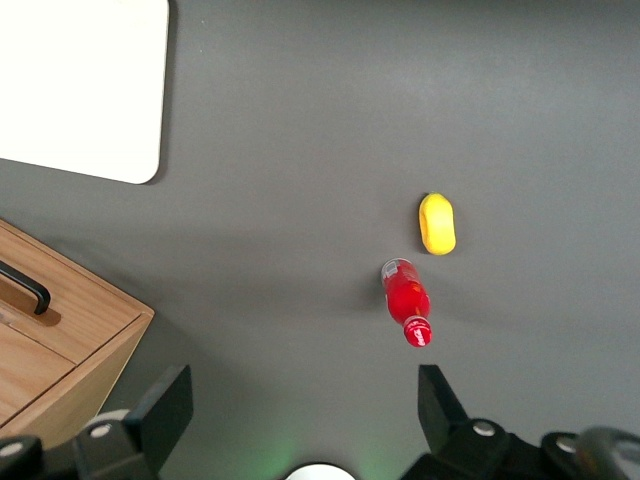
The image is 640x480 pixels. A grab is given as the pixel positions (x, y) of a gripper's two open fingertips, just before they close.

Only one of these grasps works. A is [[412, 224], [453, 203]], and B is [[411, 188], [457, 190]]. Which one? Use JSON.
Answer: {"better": "A", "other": "slips"}

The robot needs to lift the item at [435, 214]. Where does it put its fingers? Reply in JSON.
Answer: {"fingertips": [[412, 225], [456, 219]]}

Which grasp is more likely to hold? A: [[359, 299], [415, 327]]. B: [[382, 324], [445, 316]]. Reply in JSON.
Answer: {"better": "B", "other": "finger_hits_object"}

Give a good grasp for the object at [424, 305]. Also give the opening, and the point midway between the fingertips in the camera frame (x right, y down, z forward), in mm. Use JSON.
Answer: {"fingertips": [[391, 326], [434, 310]], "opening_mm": 49, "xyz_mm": [97, 86, 423]}

